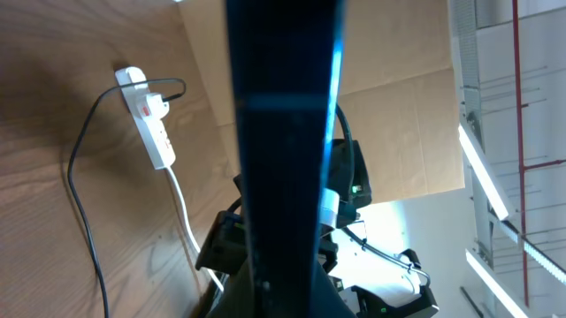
please estimate depth for the surface at (492, 253)
A rough figure will do. 137 in
If I'm looking through this camera, how far away is the surface at (540, 18)? A rough figure will do. 100 in
Tell me the distance between the camera and the surface at (527, 286). A rough figure will do. 139 in
